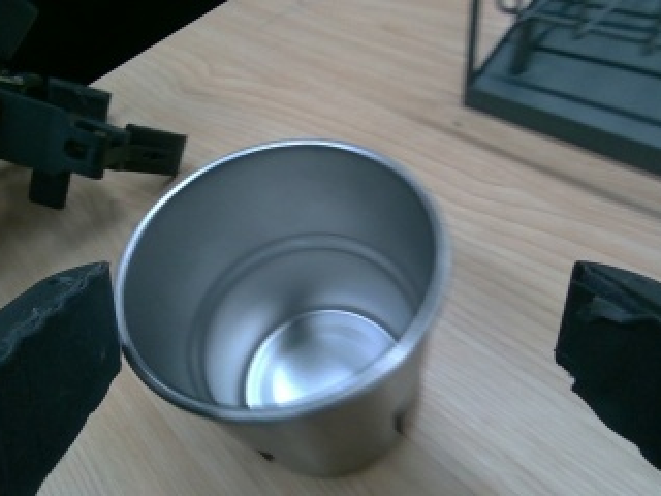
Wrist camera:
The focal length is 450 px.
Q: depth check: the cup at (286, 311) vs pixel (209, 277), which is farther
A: cup at (286, 311)
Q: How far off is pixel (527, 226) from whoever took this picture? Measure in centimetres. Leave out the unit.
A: 20.0
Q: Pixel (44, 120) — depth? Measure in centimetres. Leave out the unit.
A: 18.6
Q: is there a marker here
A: No.
